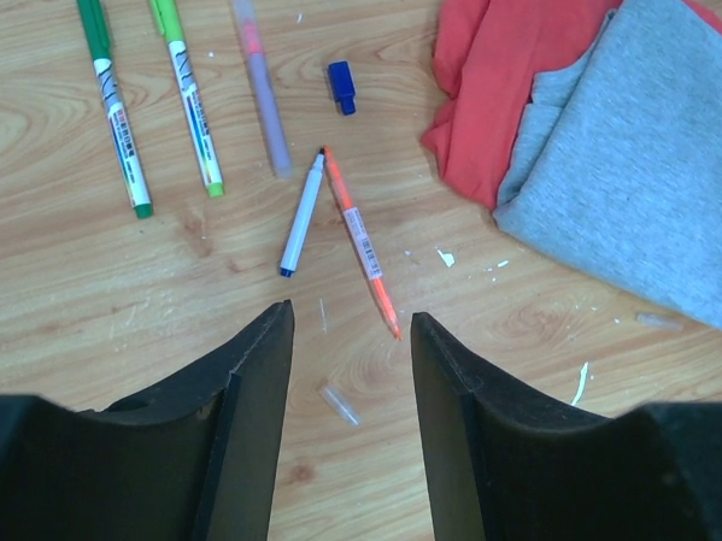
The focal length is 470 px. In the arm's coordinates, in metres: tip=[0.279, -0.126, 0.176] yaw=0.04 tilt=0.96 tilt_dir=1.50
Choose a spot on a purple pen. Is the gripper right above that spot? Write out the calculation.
Purple pen: pixel (241, 4)
Going straight down, the gripper lands at: (312, 302)
Gap right in the image ≈ -0.052 m
Gap up in the image ≈ 0.189 m
Image right, in the arm's axes = (cos(yaw), sin(yaw)) = (cos(0.04), sin(0.04)) = (0.999, 0.040)
Image up, in the arm's axes = (-sin(yaw), cos(yaw)) = (-0.040, 0.999)
Move = gap right × image right + gap up × image up = -0.052 × (0.999, 0.040) + 0.189 × (-0.040, 0.999) = (-0.060, 0.187) m
New position = tip + move = (0.279, -0.126) + (-0.060, 0.187) = (0.219, 0.061) m
Distance to move = √((-0.060)² + 0.187²) = 0.196 m
Lined up (within 0.02 m)? 0.196 ≥ 0.02, so no
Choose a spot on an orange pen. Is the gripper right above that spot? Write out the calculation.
Orange pen: pixel (367, 254)
Going straight down, the gripper lands at: (312, 302)
Gap right in the image ≈ 0.033 m
Gap up in the image ≈ 0.032 m
Image right, in the arm's axes = (cos(yaw), sin(yaw)) = (cos(0.04), sin(0.04)) = (0.999, 0.040)
Image up, in the arm's axes = (-sin(yaw), cos(yaw)) = (-0.040, 0.999)
Move = gap right × image right + gap up × image up = 0.033 × (0.999, 0.040) + 0.032 × (-0.040, 0.999) = (0.032, 0.033) m
New position = tip + move = (0.279, -0.126) + (0.032, 0.033) = (0.311, -0.093) m
Distance to move = √(0.032² + 0.033²) = 0.046 m
Lined up (within 0.02 m)? 0.046 ≥ 0.02, so no
